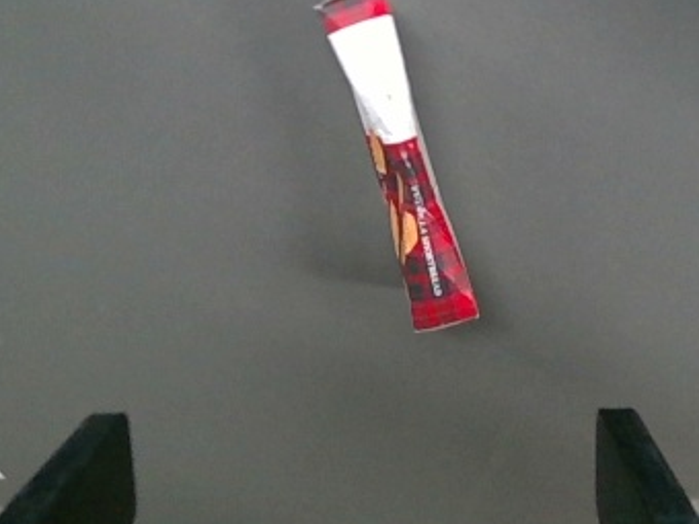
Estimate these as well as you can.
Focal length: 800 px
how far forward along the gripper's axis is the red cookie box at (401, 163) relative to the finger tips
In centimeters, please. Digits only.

31.7

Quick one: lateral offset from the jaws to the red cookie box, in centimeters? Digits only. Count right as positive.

0.5

